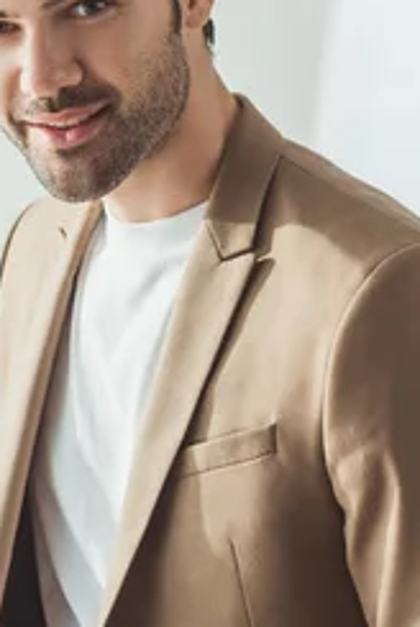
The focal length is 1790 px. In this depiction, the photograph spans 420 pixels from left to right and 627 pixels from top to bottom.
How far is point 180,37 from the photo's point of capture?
148 cm

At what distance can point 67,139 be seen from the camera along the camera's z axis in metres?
1.45

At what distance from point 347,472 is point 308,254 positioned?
0.59ft

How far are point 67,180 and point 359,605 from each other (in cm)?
42

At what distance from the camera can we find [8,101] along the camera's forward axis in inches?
57.3

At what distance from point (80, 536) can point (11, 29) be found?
0.42 meters

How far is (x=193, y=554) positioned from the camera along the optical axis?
52.4 inches

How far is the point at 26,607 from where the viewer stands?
5.15 ft

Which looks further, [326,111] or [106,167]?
[326,111]

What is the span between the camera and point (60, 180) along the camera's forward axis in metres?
1.46

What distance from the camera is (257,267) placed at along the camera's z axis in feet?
4.54

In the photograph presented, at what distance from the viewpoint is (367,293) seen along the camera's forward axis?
1.27 metres

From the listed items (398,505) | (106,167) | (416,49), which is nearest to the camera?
(398,505)

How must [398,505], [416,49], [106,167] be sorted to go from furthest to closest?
[416,49] → [106,167] → [398,505]

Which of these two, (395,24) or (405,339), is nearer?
(405,339)

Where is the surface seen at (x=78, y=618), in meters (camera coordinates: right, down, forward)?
(-0.11, 0.26, 1.50)

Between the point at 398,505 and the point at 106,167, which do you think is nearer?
the point at 398,505

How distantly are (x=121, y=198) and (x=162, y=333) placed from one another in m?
0.13

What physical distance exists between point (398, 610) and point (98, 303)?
0.46m

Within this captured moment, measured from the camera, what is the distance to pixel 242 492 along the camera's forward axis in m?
1.31

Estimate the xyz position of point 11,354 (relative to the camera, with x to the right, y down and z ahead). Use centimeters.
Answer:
(-19, 4, 167)

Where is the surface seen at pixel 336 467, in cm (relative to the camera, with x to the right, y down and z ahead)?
(9, 11, 126)

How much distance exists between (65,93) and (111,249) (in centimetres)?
19
